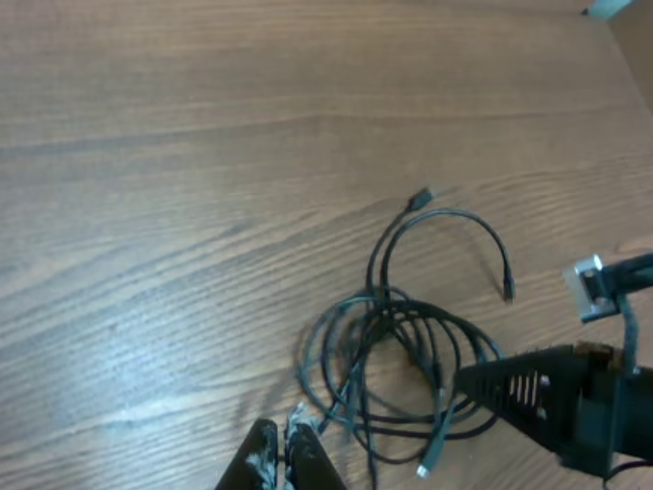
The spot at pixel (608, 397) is 0.185 m above the table.
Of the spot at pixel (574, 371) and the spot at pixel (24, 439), the spot at pixel (574, 371) is higher.
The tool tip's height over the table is 0.282 m.
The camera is 0.374 m above the table.
